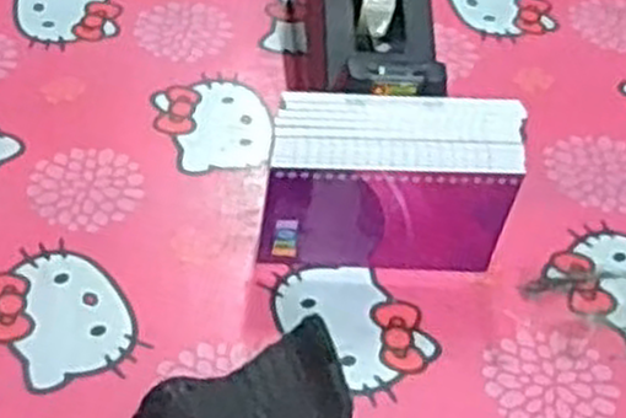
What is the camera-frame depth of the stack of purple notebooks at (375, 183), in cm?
52.4
